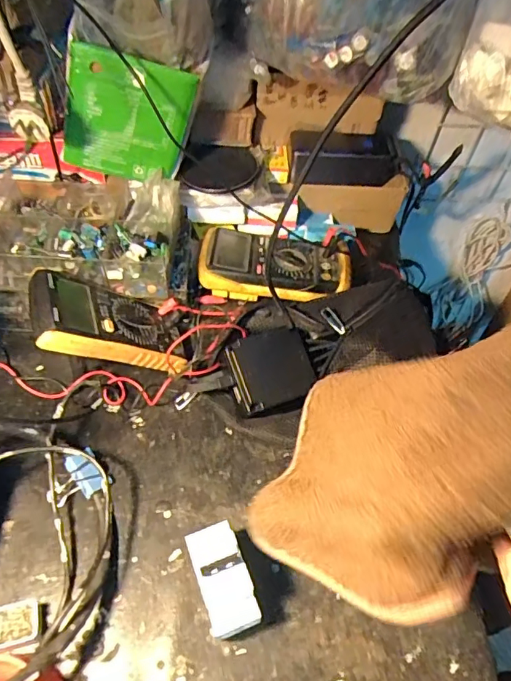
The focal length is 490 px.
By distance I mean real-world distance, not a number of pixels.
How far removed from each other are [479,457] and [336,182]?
1.681 feet

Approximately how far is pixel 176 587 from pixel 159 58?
1.605 feet

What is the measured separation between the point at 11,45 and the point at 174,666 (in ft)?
1.706

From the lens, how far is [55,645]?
0.357 m

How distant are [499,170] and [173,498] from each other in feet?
2.381

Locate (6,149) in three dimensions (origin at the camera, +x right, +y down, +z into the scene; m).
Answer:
(-0.306, -0.235, 0.599)

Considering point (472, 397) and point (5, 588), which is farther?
point (5, 588)

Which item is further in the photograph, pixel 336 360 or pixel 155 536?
pixel 336 360

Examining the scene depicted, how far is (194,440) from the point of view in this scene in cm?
50.7

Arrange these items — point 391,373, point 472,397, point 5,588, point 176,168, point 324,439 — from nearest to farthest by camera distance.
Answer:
point 472,397, point 391,373, point 324,439, point 5,588, point 176,168

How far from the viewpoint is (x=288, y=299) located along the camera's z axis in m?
0.619

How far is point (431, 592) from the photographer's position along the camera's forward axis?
250 millimetres

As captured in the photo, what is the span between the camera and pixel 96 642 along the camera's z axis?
39.9 cm

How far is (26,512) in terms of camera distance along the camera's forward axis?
460mm

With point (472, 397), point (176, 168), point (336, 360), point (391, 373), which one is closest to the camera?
point (472, 397)

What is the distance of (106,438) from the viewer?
50.9cm

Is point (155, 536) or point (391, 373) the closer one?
point (391, 373)

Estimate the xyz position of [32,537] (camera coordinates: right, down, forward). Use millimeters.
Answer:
(-204, 180, 447)

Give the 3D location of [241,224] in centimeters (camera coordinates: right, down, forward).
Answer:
(-1.9, -15.9, 66.9)

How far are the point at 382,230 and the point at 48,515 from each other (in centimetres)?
57.2

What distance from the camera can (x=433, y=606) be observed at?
0.251m

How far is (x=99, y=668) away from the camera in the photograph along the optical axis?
0.387 metres

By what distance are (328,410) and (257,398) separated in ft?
0.487
